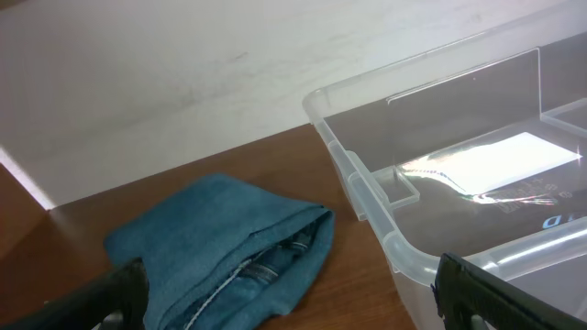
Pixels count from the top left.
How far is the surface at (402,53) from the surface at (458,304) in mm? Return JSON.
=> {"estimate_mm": 598}
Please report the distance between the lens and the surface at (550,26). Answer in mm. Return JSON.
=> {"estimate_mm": 343}
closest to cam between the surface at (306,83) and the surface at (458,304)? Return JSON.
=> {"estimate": "surface at (458,304)"}
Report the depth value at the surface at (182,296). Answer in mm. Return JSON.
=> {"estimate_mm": 249}
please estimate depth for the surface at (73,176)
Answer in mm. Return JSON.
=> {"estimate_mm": 651}
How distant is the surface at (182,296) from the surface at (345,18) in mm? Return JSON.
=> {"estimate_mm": 528}
